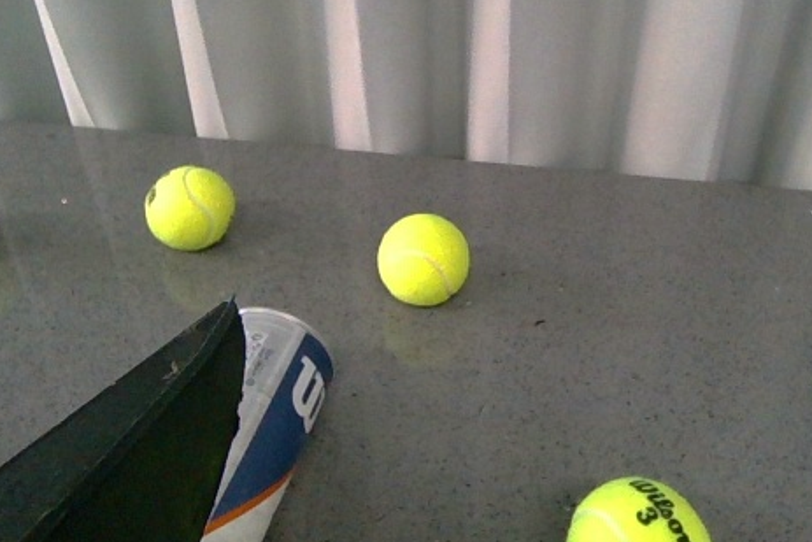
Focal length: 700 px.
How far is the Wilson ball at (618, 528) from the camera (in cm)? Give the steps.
Physical size ≈ 6.1 cm
Opposite edges: (569, 528), (705, 528)
Size in the image = 705 − 569 = 136 px
Depth = focal length × physical size / size in the image = 700 × 6.1 / 136 = 31.4 cm
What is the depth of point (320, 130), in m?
0.751
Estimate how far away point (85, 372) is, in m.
0.457
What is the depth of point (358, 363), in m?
0.471
